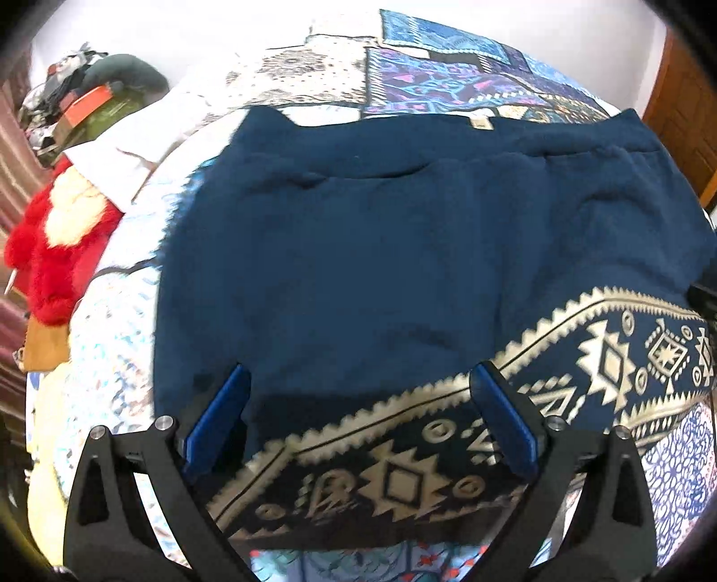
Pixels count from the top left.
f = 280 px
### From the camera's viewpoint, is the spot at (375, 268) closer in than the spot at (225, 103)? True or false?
true

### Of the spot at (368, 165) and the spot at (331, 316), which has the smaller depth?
spot at (331, 316)

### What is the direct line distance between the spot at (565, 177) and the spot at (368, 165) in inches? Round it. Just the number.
5

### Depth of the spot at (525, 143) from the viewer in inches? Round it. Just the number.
6

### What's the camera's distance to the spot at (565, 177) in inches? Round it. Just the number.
5

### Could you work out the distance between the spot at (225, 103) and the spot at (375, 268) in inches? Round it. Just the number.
14

